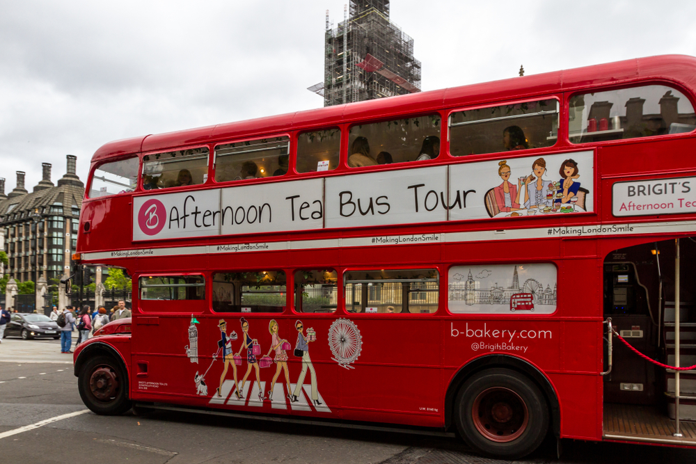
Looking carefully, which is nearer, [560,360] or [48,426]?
[560,360]

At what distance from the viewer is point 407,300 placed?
6.73 metres

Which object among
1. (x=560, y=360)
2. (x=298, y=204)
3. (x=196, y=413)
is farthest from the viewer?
(x=196, y=413)

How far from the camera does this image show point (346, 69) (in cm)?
7444

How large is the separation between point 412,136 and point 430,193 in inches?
30.4

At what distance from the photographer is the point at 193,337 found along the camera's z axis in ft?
26.5

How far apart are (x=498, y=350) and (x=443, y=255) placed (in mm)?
1239

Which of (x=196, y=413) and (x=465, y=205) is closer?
(x=465, y=205)

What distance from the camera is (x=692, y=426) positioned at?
5.66 metres

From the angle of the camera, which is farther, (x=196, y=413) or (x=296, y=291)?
(x=196, y=413)

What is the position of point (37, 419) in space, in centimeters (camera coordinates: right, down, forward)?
(-462, 279, 823)

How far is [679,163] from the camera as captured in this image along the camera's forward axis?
5.53 meters

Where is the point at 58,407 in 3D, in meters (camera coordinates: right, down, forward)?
(-4.82, 2.91, 9.17)

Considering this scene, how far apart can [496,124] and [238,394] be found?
4943 mm

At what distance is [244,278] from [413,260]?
2.51 m

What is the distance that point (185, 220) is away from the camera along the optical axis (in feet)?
26.7

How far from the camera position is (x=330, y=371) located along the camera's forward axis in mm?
7066

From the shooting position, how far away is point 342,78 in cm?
7606

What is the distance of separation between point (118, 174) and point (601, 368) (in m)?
7.51

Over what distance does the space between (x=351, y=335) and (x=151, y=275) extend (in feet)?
11.3

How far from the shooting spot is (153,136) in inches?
346

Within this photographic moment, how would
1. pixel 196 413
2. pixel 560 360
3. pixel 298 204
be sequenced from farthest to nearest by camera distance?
pixel 196 413, pixel 298 204, pixel 560 360

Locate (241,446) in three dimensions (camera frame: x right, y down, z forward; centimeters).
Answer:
(-130, 263, 675)
